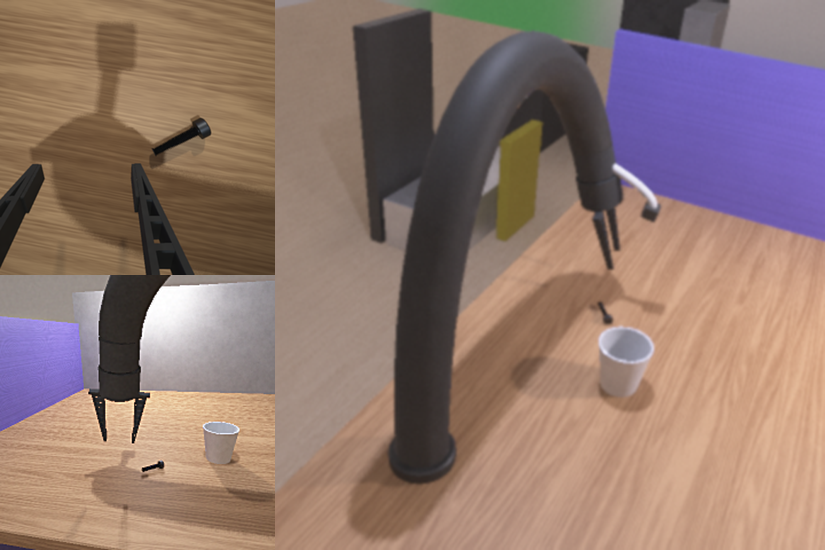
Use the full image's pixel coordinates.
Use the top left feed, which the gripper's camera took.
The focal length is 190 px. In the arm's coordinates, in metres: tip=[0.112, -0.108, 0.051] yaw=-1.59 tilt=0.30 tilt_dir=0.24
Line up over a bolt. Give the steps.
Bolt: at (197, 130)
Going straight down, the gripper lands at: (103, 141)
Offset right in the picture ~ 0.089 m
Offset up in the picture ~ 0.017 m
Picture right, in the arm's axes = (cos(yaw), sin(yaw)) = (cos(-1.59), sin(-1.59)) = (-0.019, -1.000)
Picture up, in the arm's axes = (-sin(yaw), cos(yaw)) = (1.000, -0.019)
Move = offset right * picture right + offset up * picture up = 0.089 * (-0.019, -1.000) + 0.017 * (1.000, -0.019) = (0.015, -0.089) m
Goal = tip + move = (0.112, -0.108) + (0.015, -0.089) = (0.127, -0.197) m
Distance to move = sqrt(0.015**2 + (-0.089)**2) = 0.090 m
Lined up before the move (within 0.02 m)? 0.090 >= 0.02, so no
